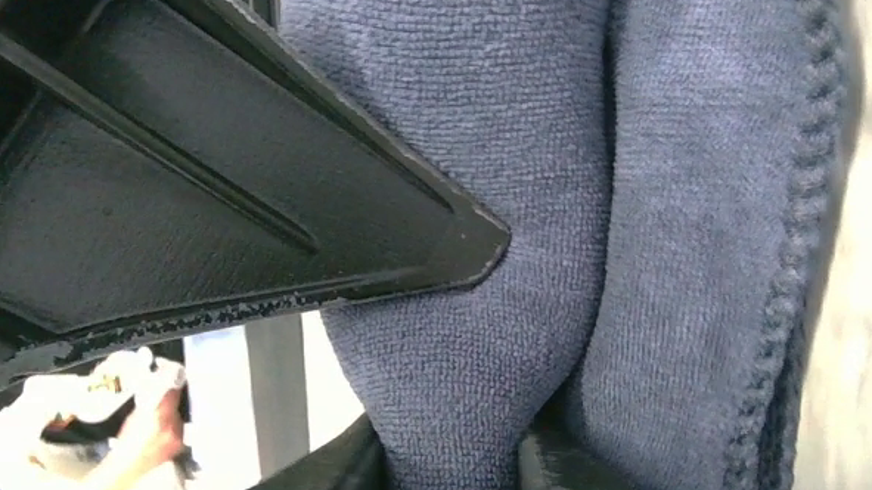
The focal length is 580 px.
<question>Compute the lateral displacement of the dark navy-blue towel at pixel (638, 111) from the center of the fingertips. Roughly is fine. Don't use digits.</question>
<answer>Right by thirty-two millimetres.</answer>
<question>What depth would a depth sensor at the camera report for the dark navy-blue towel? Roughly is fine. Don't use digits.</question>
<answer>Ninety-seven millimetres.</answer>
